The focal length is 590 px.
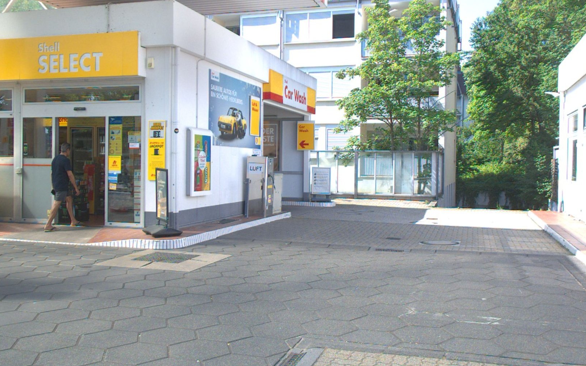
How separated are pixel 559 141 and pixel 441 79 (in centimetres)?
745

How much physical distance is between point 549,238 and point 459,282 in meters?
5.67

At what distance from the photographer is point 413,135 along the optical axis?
29.0 metres

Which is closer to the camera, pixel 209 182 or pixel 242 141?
pixel 209 182

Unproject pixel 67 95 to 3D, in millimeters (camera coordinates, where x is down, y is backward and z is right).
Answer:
(-2088, -14756, -5660)

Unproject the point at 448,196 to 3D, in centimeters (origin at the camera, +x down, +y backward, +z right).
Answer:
(64, -3055, 810)

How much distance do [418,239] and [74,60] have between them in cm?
772

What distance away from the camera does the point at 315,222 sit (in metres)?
14.9

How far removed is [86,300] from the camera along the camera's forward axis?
639 cm

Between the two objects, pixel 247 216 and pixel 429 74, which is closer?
pixel 247 216

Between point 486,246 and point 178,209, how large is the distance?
19.3ft

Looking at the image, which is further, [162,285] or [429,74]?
[429,74]

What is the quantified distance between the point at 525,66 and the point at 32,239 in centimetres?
3161

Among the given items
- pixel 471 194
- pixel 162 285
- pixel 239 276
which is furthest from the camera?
pixel 471 194

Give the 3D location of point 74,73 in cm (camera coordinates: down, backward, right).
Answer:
(-204, -1148, -429)

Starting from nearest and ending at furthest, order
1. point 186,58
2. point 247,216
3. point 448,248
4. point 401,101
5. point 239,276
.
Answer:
point 239,276 < point 448,248 < point 186,58 < point 247,216 < point 401,101

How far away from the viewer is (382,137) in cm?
2951

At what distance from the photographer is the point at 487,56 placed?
1479 inches

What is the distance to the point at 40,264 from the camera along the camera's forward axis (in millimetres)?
8494

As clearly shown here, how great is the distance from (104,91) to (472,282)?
9.80m

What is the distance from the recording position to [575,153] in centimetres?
1650

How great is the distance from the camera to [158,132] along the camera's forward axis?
11.3 meters

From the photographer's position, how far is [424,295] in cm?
666
